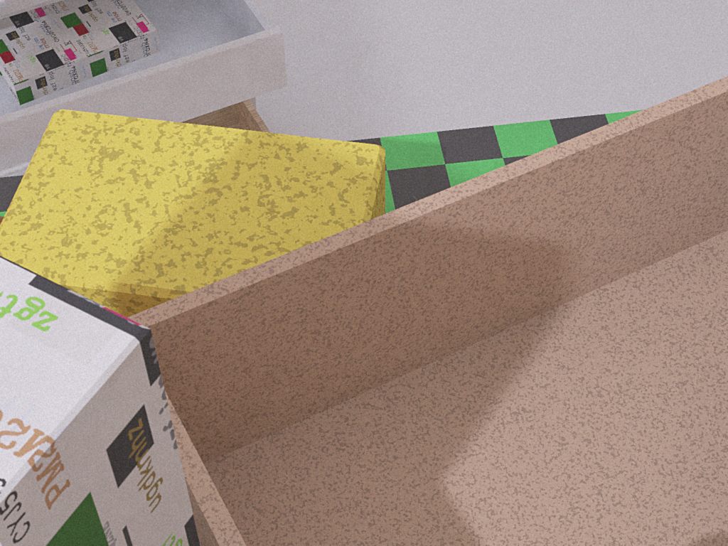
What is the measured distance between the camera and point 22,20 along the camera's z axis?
1475mm

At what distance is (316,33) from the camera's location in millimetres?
1816

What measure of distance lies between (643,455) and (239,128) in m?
1.335

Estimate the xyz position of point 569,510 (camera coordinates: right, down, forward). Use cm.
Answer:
(6.0, 6.9, 37.1)

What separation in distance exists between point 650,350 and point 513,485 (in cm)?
6.8

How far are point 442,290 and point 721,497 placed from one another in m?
0.101

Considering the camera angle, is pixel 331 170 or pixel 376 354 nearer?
pixel 376 354

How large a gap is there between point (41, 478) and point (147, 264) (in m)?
0.206

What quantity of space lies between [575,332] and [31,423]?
0.837 feet

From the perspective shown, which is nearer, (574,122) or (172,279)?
(172,279)

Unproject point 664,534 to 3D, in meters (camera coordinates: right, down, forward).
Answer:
(0.086, 0.075, 0.366)

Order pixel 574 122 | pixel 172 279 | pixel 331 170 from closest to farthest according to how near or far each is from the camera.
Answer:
pixel 172 279, pixel 331 170, pixel 574 122

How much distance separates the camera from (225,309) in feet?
1.101

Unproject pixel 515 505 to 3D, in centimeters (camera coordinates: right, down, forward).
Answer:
(4.4, 6.8, 37.2)

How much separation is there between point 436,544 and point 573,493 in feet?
0.144

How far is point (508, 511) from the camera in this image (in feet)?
1.217

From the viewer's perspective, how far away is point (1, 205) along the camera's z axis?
1.500 feet

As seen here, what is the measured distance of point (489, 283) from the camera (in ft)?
1.277

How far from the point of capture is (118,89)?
1.336 m

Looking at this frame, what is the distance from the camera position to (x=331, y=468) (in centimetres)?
38.1

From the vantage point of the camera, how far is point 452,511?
1.218ft

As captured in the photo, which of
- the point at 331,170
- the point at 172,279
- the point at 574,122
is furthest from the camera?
the point at 574,122
